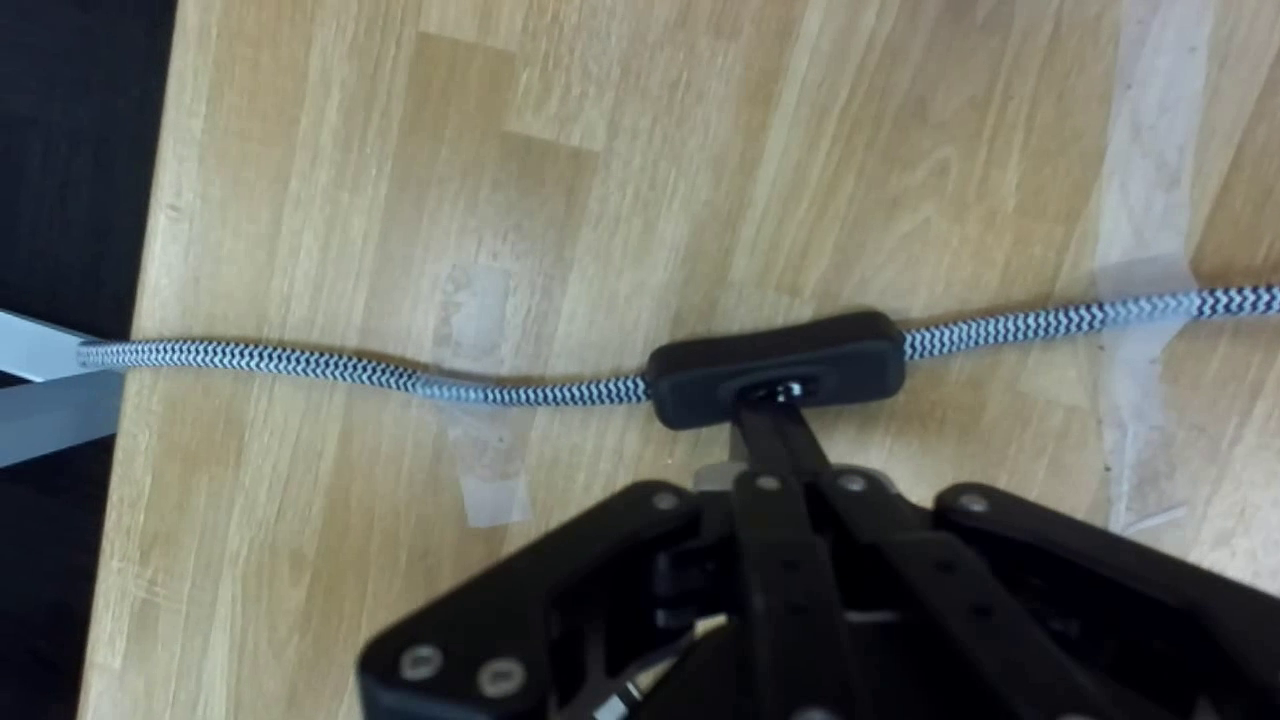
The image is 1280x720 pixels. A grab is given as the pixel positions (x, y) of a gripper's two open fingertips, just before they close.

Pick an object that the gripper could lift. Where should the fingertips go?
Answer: [[378, 313], [378, 426]]

